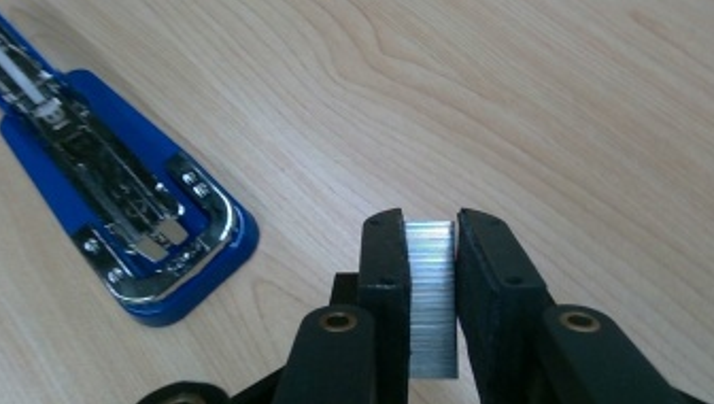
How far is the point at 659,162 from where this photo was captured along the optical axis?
0.183 metres

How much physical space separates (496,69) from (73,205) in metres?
0.193

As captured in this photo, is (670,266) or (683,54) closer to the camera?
(670,266)

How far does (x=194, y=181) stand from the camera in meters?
0.186

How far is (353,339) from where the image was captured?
6.6 centimetres

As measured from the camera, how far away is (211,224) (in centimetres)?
17.7

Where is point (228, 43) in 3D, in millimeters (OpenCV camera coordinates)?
(-65, -81, 244)

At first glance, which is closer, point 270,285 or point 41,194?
point 270,285

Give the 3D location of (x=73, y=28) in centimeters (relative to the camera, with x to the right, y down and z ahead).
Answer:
(-15.2, -9.3, 26.3)

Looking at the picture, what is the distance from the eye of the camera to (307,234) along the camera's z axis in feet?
0.616

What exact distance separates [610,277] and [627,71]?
4.08 inches

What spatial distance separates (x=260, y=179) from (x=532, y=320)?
0.151 meters

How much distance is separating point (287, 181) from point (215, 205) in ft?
0.108

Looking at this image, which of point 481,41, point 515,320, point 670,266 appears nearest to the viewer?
point 515,320

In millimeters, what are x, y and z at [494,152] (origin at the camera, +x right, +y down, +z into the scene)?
(59, -21, 195)

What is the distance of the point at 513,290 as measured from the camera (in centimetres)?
7.1

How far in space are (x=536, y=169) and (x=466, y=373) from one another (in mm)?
89

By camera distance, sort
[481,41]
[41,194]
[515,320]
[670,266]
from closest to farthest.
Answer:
1. [515,320]
2. [670,266]
3. [41,194]
4. [481,41]

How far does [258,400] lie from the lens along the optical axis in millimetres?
65

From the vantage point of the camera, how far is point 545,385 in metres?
0.067

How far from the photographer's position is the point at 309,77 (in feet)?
0.747

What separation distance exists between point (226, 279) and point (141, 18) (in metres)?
0.165

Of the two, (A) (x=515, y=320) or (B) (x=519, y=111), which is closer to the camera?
(A) (x=515, y=320)
